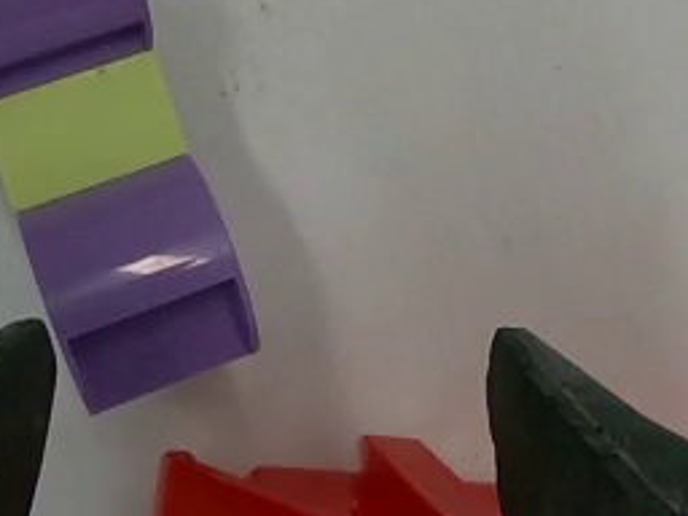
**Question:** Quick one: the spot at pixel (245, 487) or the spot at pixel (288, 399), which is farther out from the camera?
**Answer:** spot at pixel (288, 399)

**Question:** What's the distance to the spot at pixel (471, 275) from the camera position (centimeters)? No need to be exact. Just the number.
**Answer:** 25

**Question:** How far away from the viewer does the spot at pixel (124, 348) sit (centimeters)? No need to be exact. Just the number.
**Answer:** 17

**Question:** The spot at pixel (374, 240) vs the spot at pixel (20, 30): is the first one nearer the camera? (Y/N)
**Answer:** N

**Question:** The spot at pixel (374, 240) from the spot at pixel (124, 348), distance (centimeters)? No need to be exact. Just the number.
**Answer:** 8

